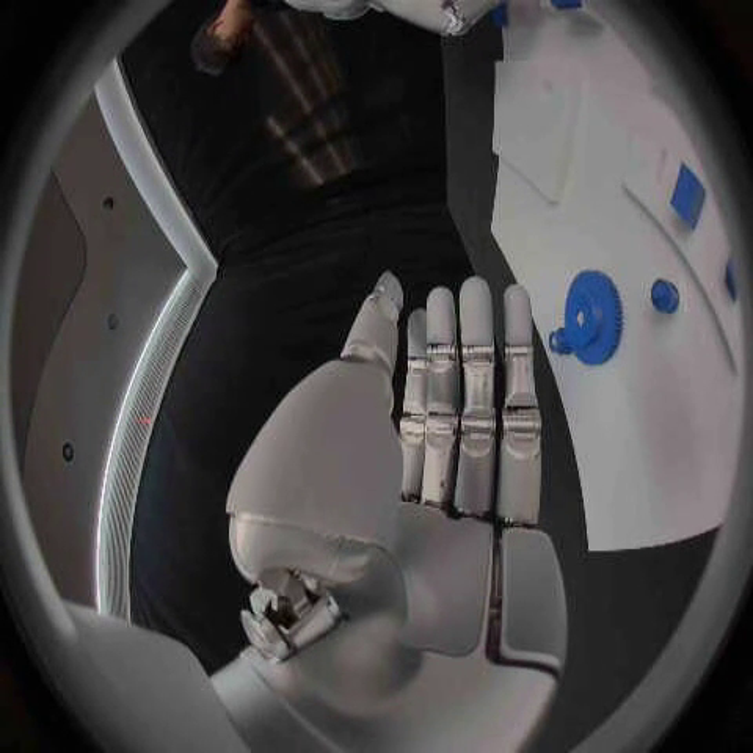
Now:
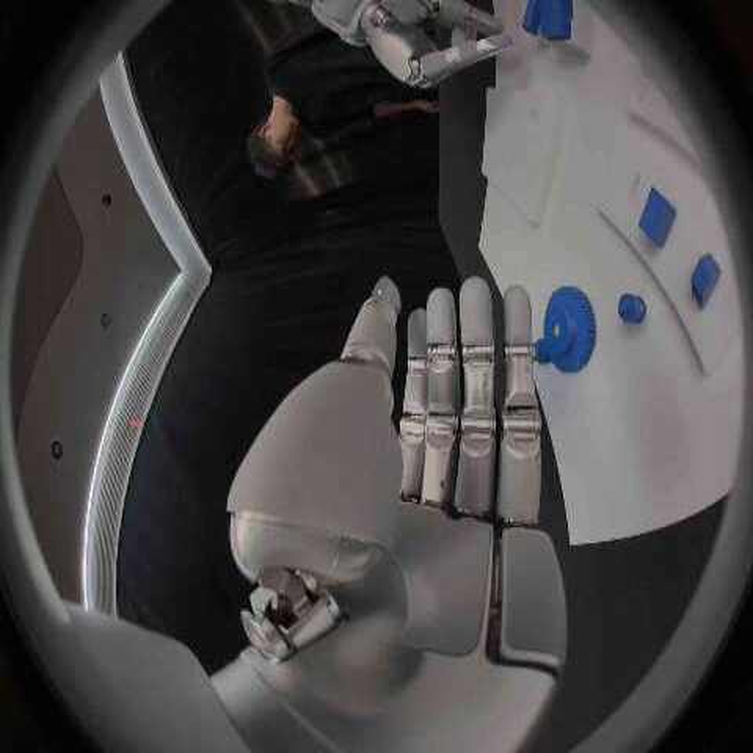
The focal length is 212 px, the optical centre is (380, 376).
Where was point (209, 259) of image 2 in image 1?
[214, 255]
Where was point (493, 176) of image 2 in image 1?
[505, 153]
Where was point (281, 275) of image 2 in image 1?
[287, 267]
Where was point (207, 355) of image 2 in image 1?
[215, 351]
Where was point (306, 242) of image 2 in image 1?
[312, 232]
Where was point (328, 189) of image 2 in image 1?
[332, 177]
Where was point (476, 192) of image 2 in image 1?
[487, 169]
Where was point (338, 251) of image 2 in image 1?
[344, 240]
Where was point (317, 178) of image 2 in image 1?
[321, 166]
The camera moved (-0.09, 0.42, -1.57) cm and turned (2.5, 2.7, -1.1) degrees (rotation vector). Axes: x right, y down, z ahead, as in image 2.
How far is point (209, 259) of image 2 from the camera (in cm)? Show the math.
Match in image 1: (214, 255)
Lens distortion: too large to triangulate
Estimated depth ≈ 120.4 cm
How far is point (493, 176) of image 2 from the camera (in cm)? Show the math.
Match in image 1: (505, 153)
Lens distortion: too large to triangulate
Estimated depth ≈ 21.7 cm
